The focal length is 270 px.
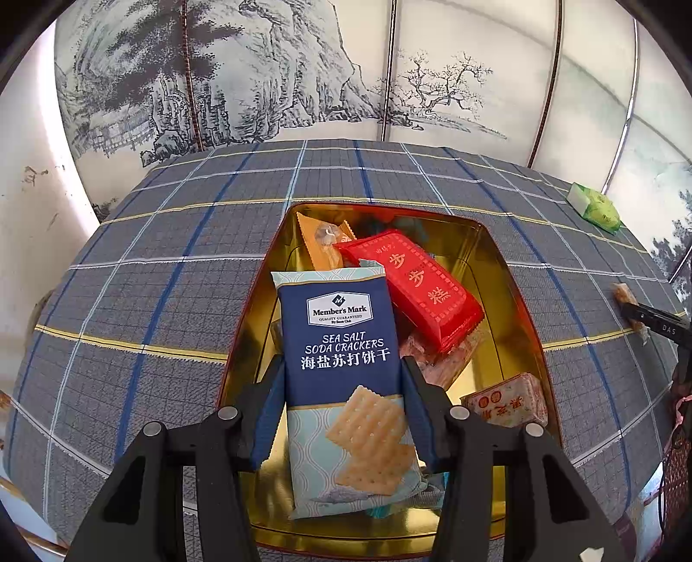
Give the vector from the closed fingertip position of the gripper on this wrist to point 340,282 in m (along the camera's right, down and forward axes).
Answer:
(-0.002, -0.041, 0.000)

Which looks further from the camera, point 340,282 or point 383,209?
point 383,209

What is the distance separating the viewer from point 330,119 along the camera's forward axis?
574 millimetres

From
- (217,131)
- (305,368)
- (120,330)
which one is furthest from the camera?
(217,131)

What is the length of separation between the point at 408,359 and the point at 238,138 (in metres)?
0.70

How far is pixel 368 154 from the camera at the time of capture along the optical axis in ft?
1.47

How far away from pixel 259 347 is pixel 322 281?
68 mm

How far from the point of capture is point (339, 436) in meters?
0.10

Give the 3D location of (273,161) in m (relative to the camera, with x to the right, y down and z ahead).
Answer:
(-0.125, -0.235, 0.417)

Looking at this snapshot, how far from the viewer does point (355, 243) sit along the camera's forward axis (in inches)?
7.67

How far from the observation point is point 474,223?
215mm

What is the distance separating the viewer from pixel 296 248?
0.728 ft

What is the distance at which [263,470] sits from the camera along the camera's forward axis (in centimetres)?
12.6

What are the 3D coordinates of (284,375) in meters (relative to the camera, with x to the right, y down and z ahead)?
(-0.026, 0.035, 0.109)

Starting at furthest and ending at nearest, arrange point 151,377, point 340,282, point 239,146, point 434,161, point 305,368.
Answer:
point 239,146
point 434,161
point 151,377
point 340,282
point 305,368

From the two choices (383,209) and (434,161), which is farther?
(434,161)

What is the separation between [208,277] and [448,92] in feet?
2.34

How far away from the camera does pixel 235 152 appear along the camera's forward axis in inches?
18.30

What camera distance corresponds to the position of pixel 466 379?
169 mm

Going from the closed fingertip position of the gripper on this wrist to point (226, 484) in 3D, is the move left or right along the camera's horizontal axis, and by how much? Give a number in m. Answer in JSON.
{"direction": "left", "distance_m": 0.028}

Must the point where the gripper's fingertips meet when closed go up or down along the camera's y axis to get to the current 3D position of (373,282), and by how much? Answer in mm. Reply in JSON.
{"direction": "up", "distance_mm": 40}

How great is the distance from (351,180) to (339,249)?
0.696ft

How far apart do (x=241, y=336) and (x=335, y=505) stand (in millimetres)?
96

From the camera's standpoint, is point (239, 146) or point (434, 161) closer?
point (434, 161)

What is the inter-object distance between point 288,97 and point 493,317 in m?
0.65

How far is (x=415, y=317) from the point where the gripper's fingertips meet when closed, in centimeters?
5.8

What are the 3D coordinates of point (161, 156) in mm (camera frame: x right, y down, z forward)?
(-514, -385, 541)
